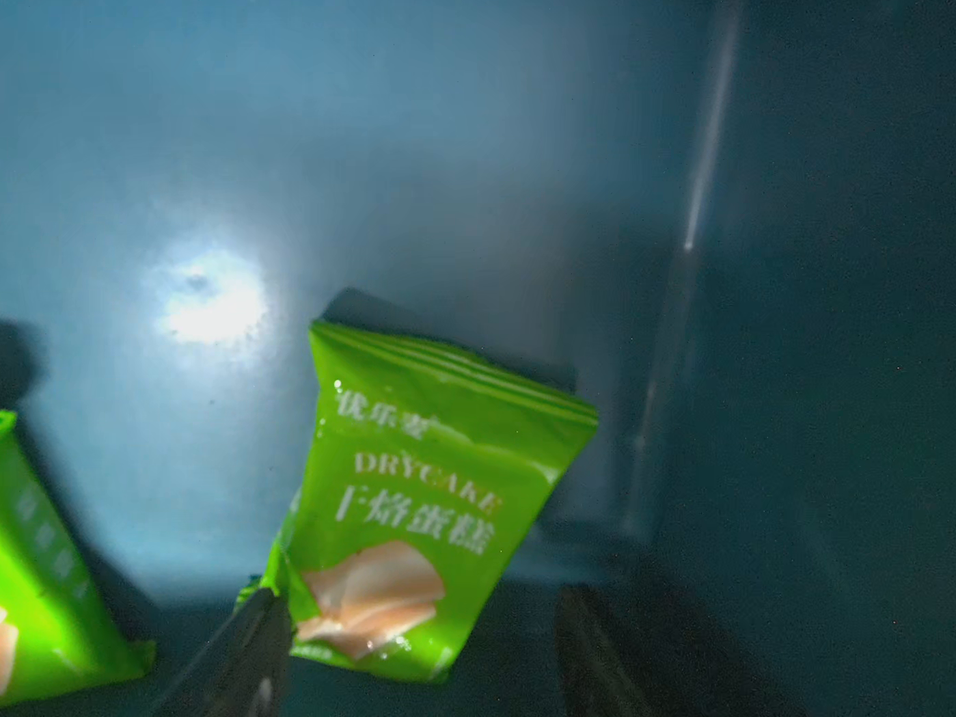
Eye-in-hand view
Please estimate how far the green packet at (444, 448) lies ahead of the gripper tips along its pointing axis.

0.6 cm.

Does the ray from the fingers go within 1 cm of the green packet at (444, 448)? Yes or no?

No.

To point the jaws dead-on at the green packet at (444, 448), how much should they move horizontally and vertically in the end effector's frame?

0.1 cm to the left and 2.9 cm up.

